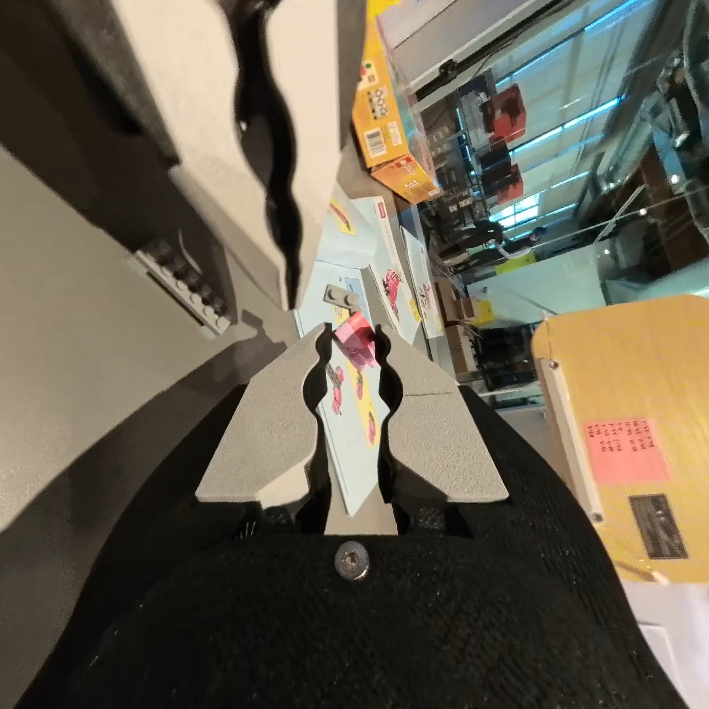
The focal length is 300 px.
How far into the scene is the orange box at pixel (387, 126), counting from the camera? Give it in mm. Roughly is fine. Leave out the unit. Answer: 388
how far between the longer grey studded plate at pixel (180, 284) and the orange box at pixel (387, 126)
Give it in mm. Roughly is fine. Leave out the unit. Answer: 386
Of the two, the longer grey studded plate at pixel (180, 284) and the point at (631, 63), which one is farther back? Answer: point at (631, 63)
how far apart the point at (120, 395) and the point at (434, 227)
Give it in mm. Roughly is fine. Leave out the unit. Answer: 4245
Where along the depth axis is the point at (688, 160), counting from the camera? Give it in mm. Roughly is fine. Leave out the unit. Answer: 3027
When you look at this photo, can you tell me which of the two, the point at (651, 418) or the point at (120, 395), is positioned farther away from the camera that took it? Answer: point at (651, 418)
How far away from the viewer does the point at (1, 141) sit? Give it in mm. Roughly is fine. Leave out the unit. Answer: 100
